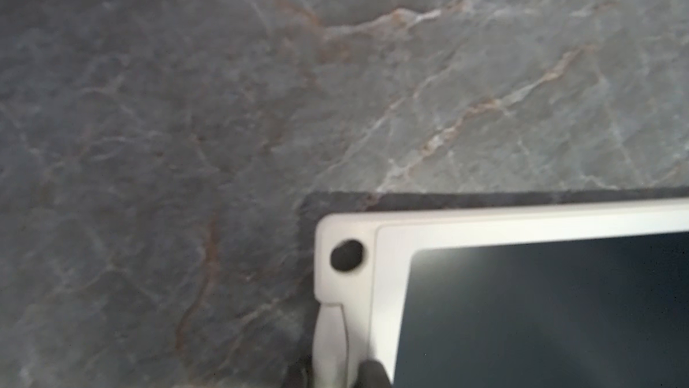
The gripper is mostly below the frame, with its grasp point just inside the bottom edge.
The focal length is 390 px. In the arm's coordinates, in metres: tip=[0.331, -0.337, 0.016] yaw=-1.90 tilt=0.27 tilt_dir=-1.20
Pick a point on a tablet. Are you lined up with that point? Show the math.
Tablet: pixel (628, 358)
Where the gripper would land: (323, 384)
Gap right in the picture ~ 0.085 m
Gap up in the picture ~ -0.004 m
Picture right, in the arm's axes = (cos(yaw), sin(yaw)) = (cos(-1.90), sin(-1.90)) = (-0.323, -0.946)
Picture up, in the arm's axes = (-sin(yaw), cos(yaw)) = (0.946, -0.323)
Move = gap right * picture right + gap up * picture up = 0.085 * (-0.323, -0.946) + (-0.004) * (0.946, -0.323) = (-0.031, -0.079) m
Target = tip + move = (0.331, -0.337) + (-0.031, -0.079) = (0.300, -0.416) m
Distance to move = sqrt((-0.031)**2 + (-0.079)**2) = 0.085 m
Lined up (within 0.02 m)? 0.085 >= 0.02, so no
